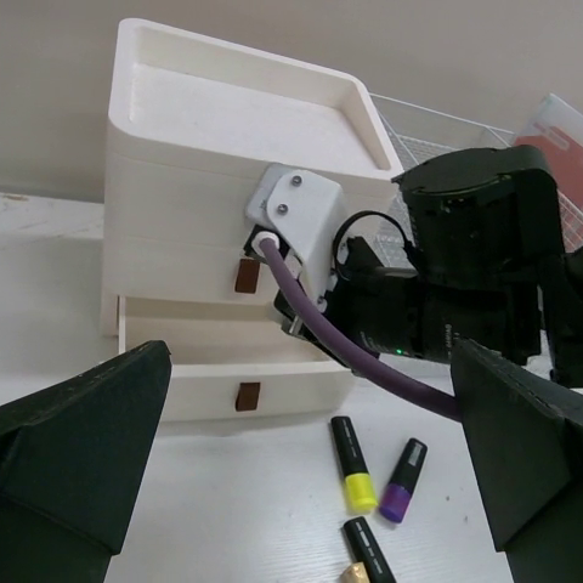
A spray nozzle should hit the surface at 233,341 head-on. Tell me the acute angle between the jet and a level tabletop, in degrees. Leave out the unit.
80
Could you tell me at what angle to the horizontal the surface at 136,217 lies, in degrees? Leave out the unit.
90
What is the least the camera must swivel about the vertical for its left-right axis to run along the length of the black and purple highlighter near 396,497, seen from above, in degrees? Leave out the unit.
59
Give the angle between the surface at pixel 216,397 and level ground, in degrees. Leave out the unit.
87
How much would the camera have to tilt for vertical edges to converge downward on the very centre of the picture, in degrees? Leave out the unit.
51
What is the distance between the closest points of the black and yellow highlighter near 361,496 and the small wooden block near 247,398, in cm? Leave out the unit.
9
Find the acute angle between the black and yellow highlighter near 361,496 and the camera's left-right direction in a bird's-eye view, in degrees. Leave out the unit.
77
